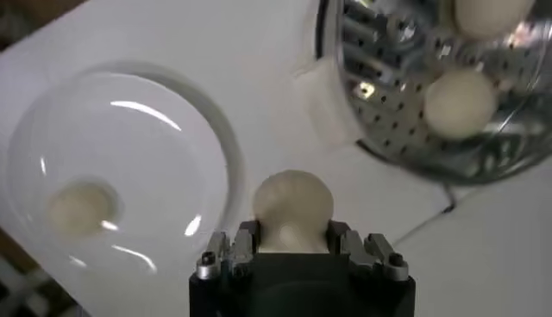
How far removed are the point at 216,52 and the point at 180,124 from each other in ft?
0.405

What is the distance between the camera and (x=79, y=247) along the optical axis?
0.463 meters

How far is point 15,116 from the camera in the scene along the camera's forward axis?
409mm

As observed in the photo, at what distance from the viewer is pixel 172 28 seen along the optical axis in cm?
41.2

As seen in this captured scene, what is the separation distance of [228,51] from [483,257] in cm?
62.8

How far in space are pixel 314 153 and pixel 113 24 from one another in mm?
358

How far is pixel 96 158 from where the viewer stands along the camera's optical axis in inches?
17.14

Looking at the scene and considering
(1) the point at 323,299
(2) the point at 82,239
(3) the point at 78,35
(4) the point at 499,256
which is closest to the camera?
(1) the point at 323,299

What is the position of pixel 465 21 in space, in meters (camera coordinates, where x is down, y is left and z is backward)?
(-0.155, -0.208, -0.313)

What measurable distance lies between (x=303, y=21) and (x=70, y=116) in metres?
0.377

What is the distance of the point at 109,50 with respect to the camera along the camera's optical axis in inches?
16.00

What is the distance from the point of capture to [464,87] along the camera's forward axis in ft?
1.034

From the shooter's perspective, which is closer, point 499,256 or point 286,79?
point 286,79

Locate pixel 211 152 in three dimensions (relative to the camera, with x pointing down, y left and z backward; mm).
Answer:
(-11, 106, -445)

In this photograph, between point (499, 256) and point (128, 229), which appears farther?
point (499, 256)

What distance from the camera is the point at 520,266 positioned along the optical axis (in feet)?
1.901

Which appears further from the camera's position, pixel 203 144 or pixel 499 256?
pixel 499 256

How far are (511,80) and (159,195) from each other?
51.8cm

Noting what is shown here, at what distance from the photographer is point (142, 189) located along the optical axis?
0.457m

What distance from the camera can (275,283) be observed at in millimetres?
141

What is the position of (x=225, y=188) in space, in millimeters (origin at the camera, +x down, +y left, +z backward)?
(46, 86, -455)

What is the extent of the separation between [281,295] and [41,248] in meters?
0.511

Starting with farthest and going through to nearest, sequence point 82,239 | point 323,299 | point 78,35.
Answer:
1. point 82,239
2. point 78,35
3. point 323,299
